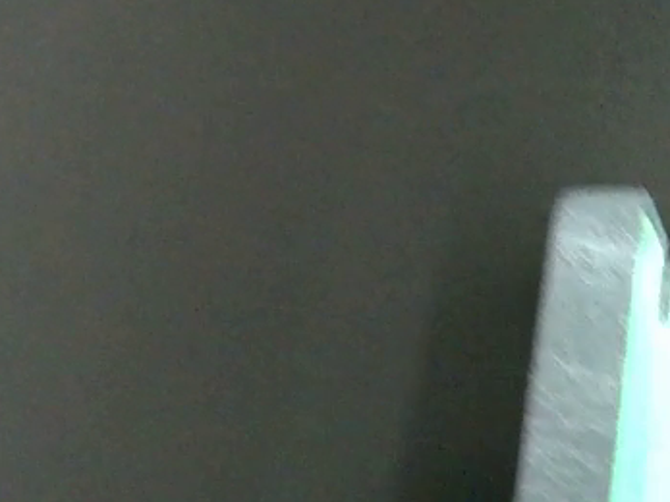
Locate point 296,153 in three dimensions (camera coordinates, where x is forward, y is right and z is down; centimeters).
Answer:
(28.5, -1.3, -3.4)

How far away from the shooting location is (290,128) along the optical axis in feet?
0.941

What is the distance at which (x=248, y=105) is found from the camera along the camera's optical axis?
29.7 centimetres

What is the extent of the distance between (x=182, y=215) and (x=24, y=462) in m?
0.113

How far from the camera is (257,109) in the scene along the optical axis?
294 mm

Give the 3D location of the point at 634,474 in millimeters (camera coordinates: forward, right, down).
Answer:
(157, 55, 40)

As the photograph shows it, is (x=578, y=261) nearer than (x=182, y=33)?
Yes

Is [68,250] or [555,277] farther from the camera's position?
[68,250]

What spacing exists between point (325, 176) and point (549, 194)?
7.5 cm

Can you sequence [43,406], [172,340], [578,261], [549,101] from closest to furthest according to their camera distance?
[578,261], [549,101], [172,340], [43,406]

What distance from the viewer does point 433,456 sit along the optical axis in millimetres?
250

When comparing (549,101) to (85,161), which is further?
(85,161)

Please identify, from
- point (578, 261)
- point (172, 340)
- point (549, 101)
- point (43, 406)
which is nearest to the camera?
point (578, 261)

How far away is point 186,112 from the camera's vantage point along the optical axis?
0.309m

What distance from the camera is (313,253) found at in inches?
10.91

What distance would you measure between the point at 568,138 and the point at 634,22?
0.038 meters

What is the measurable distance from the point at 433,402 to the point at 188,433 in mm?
89

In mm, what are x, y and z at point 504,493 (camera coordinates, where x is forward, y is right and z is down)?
(239, 47, 67)

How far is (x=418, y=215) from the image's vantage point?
262mm

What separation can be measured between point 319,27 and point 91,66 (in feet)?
0.345

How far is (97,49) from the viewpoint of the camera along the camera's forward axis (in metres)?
0.334

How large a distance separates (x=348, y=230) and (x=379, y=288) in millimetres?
22

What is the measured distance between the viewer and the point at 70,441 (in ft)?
1.033
